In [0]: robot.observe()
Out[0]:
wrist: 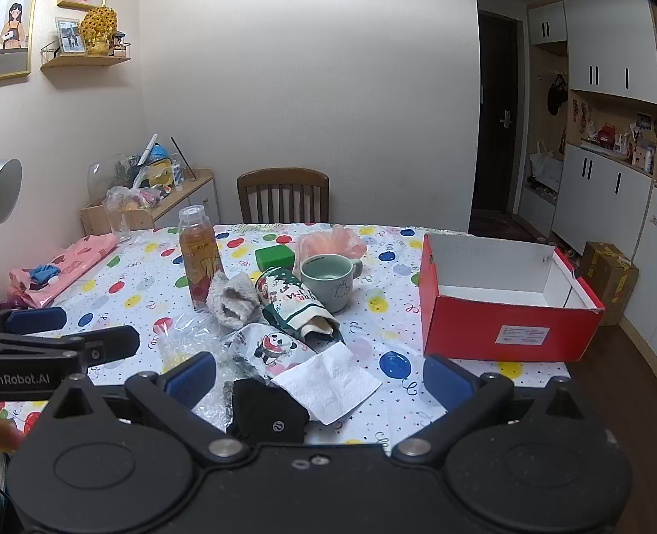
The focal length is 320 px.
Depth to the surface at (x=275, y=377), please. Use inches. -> 13.8 in
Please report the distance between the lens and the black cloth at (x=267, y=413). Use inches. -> 13.4 in
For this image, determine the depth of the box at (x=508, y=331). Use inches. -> 15.1 in
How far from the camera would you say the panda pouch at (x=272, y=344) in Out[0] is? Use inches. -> 16.1 in
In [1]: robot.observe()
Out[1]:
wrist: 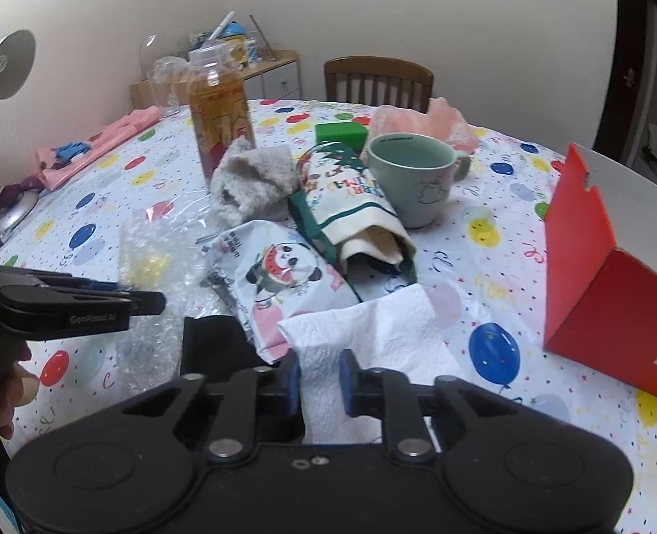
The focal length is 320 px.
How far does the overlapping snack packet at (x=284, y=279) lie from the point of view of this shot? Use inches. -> 8.4 in
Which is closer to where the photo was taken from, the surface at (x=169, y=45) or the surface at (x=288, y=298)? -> the surface at (x=288, y=298)
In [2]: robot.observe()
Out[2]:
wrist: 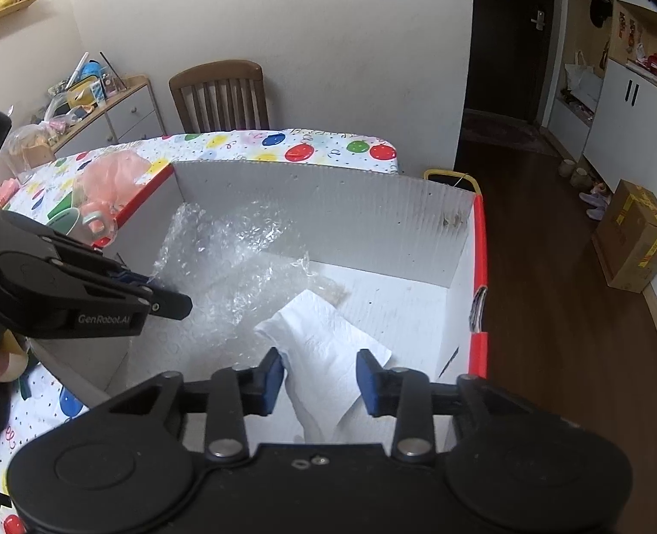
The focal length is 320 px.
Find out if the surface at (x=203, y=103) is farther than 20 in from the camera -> yes
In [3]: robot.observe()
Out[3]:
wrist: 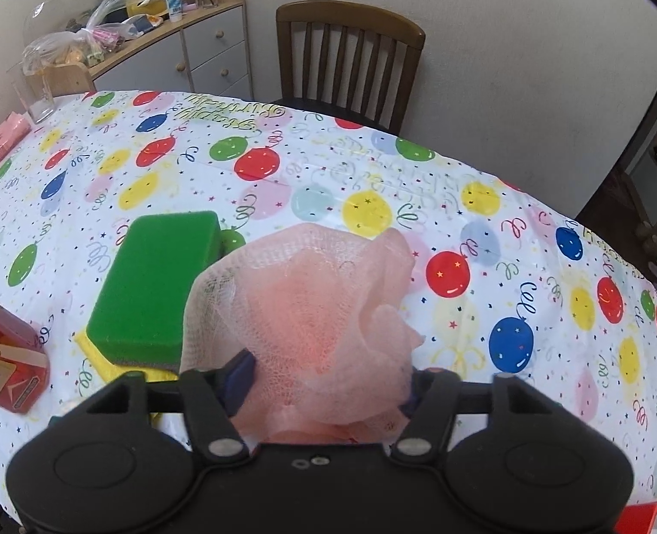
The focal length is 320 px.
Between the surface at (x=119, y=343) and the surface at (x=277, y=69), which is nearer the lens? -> the surface at (x=119, y=343)
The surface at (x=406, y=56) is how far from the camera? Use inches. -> 26.7 in
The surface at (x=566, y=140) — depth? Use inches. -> 29.2 in
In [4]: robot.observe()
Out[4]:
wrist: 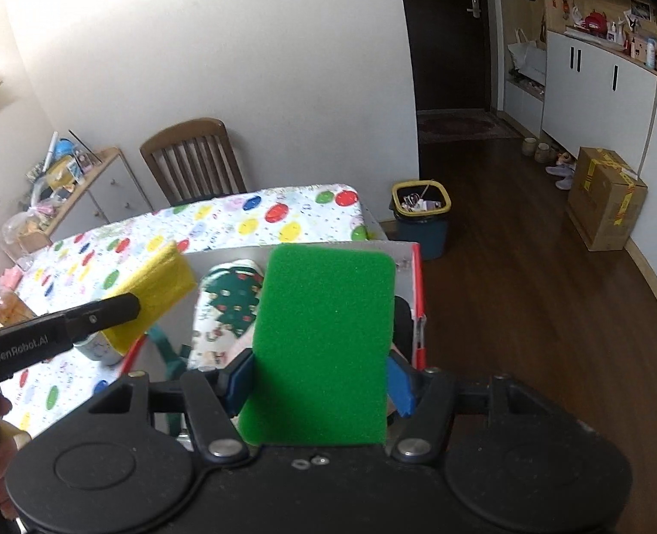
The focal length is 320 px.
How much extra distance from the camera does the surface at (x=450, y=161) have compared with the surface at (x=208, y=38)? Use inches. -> 41.7 in
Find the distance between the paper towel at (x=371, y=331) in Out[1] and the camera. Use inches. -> 7.9 in
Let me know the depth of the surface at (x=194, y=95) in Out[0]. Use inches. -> 50.0 in
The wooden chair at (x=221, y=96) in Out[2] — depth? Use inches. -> 43.8 in
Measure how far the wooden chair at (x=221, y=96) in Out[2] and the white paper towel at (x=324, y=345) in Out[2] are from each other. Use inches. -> 48.7 in
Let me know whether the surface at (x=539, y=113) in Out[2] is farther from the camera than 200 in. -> no
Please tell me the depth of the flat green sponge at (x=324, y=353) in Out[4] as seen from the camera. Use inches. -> 5.1 in
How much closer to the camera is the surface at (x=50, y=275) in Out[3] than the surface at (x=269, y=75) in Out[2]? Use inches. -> 33.1 in
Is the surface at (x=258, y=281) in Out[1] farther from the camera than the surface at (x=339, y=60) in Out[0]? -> no
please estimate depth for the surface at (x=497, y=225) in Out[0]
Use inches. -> 109.3 in
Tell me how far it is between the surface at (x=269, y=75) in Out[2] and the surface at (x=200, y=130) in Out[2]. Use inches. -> 15.7 in
